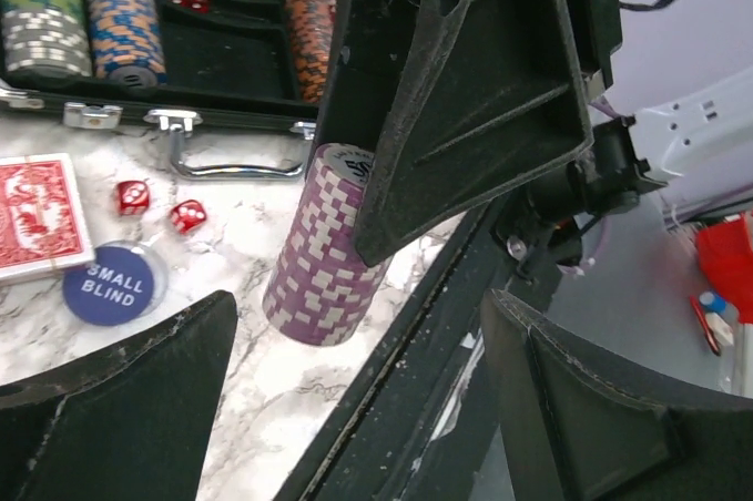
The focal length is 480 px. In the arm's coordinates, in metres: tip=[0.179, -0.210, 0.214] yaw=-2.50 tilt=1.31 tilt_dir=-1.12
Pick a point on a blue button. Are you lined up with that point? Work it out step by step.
Blue button: at (110, 287)
Where the gripper would land if lowered vertically: (318, 317)
Gap right in the picture: about -0.054 m
Gap up in the picture: about 0.041 m
Picture right, in the arm's axes = (cos(yaw), sin(yaw)) = (cos(-2.50), sin(-2.50)) = (-0.801, -0.598)
Picture up, in the arm's axes = (-sin(yaw), cos(yaw)) = (0.598, -0.801)
Move = gap right * picture right + gap up * picture up = -0.054 * (-0.801, -0.598) + 0.041 * (0.598, -0.801) = (0.068, -0.001) m
New position = tip + move = (0.179, -0.210) + (0.068, -0.001) = (0.247, -0.211) m
Distance to move = sqrt(0.068^2 + (-0.001)^2) = 0.068 m
Lined up (within 0.02 m)? 0.068 >= 0.02, so no
